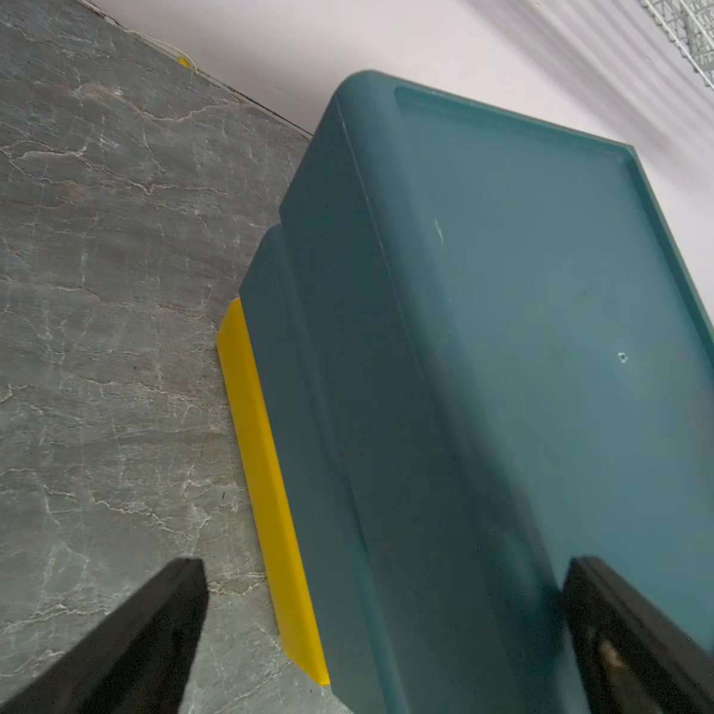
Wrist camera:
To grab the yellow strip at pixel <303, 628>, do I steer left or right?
left

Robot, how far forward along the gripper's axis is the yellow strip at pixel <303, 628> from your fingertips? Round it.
7 centimeters

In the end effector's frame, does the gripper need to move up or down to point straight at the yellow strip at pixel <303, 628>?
down

